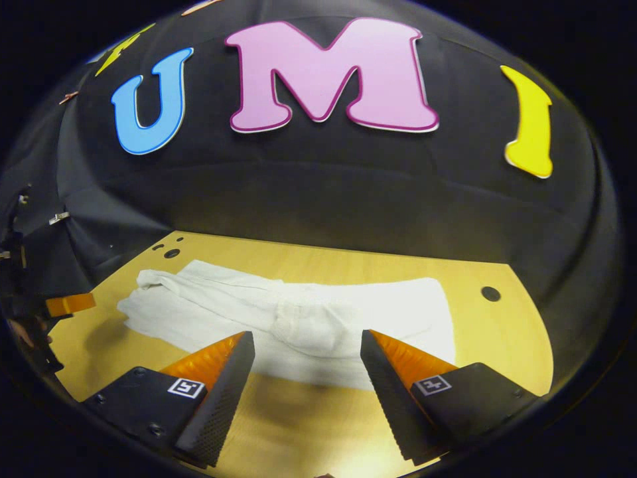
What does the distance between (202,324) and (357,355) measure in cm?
27.4

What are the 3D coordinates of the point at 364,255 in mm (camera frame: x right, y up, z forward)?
(119, -47, 534)

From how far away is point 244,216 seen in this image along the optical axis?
1.780 ft

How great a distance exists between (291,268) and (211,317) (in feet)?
0.760

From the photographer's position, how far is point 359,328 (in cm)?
27.8

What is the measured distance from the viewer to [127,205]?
0.578 metres

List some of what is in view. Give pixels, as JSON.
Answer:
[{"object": "desk", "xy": [492, 346]}]

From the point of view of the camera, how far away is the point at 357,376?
229mm

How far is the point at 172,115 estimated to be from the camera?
1.037 ft

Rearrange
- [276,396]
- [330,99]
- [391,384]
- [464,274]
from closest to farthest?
[391,384], [276,396], [330,99], [464,274]

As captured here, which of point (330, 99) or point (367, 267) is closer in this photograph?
point (330, 99)

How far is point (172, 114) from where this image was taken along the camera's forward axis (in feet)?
1.032

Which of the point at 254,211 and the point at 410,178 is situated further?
the point at 254,211

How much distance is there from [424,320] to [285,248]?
0.419 m

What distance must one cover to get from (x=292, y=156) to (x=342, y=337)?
0.378 meters

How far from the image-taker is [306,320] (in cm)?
30.3

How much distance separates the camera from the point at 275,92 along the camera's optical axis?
0.295 metres

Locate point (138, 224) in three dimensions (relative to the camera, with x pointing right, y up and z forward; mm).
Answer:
(-721, 76, 627)
